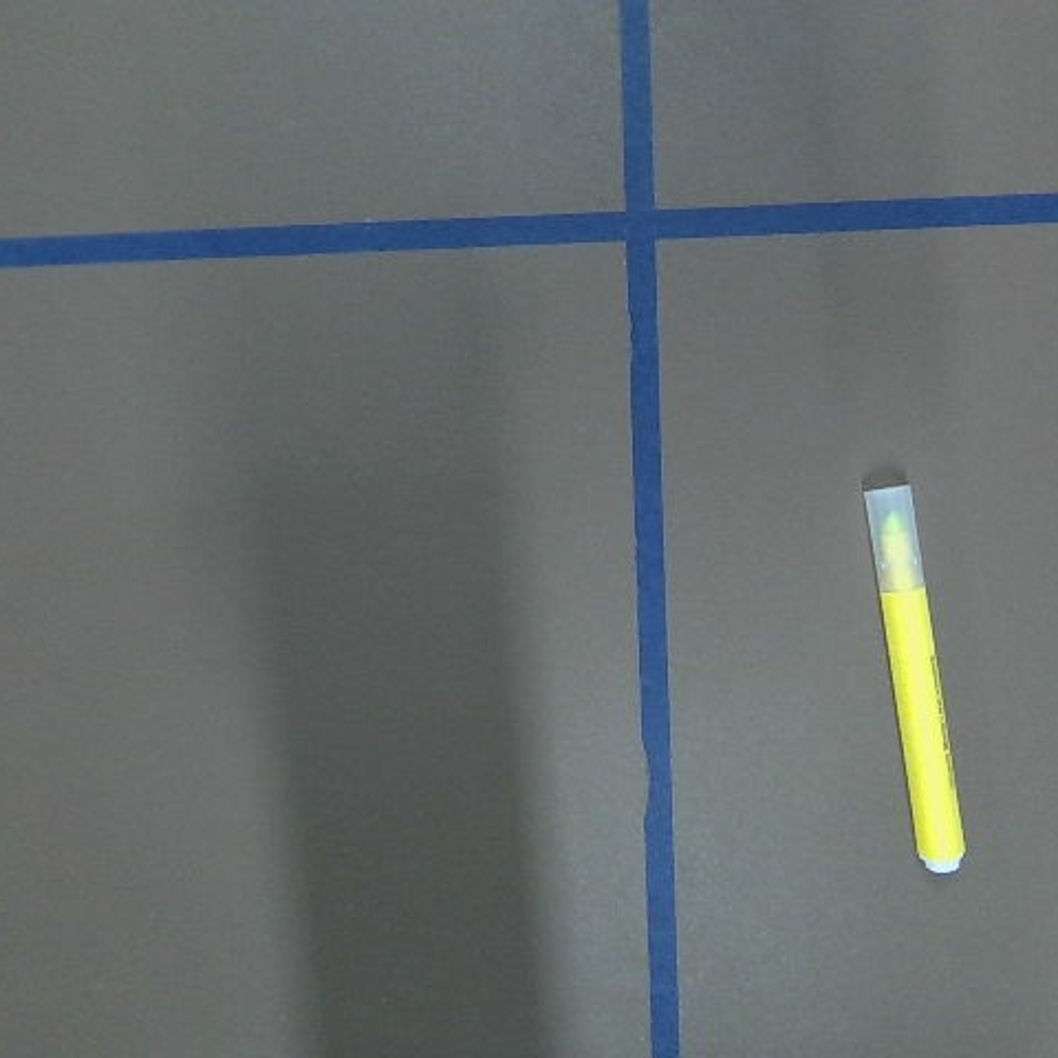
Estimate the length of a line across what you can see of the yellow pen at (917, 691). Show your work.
Physical span: about 13.3 cm
Endpoints: (887, 487), (944, 870)
Apparent span = sqrt((944 - 887)^2 + (870 - 487)^2) = 387 px
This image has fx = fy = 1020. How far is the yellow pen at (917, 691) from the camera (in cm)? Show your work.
Depth = focal length * physical span / apparent span = 1020 * 13.3 / 387 = 35.1 cm
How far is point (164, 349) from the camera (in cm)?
35.7
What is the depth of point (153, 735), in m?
0.365
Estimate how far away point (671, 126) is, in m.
0.349
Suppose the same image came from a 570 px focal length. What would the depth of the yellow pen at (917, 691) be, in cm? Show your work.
Depth = focal length * physical span / apparent span = 570 * 13.3 / 387 = 19.6 cm
